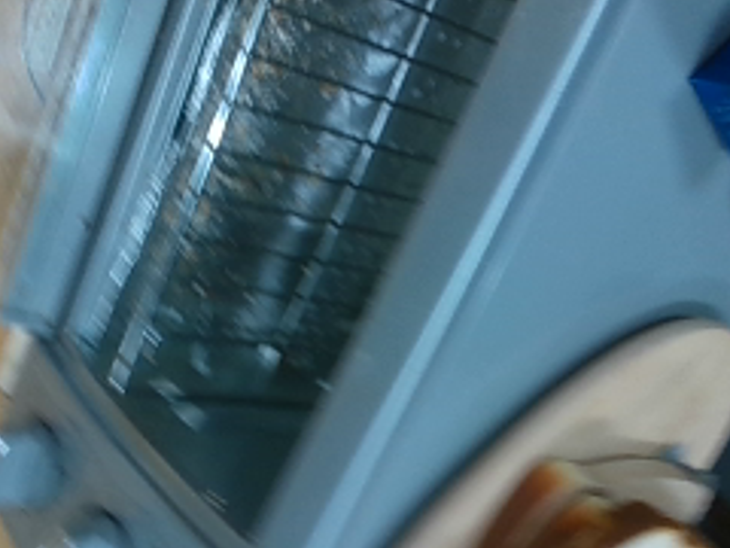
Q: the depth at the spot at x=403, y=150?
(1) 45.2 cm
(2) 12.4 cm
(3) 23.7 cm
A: (1)
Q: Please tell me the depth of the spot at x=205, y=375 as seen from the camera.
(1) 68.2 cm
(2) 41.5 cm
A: (2)
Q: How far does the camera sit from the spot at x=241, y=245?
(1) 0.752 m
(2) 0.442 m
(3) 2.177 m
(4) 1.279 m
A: (2)
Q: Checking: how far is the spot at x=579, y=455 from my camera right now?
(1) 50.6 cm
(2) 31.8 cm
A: (2)
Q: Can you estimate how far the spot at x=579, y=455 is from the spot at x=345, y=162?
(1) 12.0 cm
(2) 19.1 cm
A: (2)
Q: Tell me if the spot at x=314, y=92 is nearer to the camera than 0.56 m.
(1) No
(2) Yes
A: (2)
